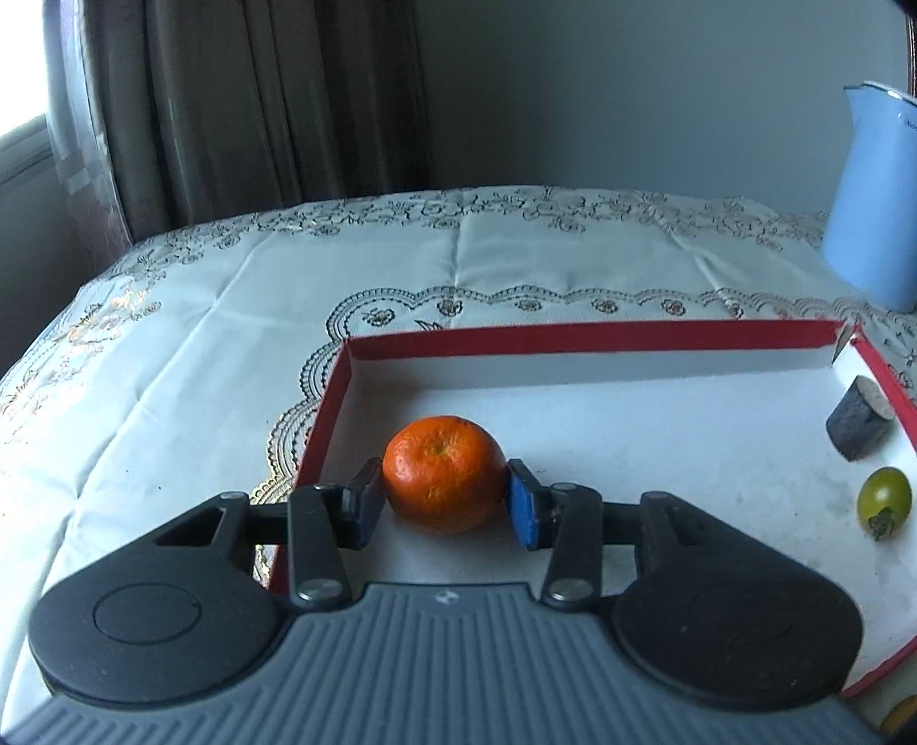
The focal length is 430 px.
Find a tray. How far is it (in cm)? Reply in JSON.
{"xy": [708, 412], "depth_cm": 18.7}
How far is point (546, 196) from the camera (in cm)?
43.4
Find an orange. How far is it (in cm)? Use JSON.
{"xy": [444, 469], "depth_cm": 13.4}
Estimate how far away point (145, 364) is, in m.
0.258
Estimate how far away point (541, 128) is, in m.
0.941
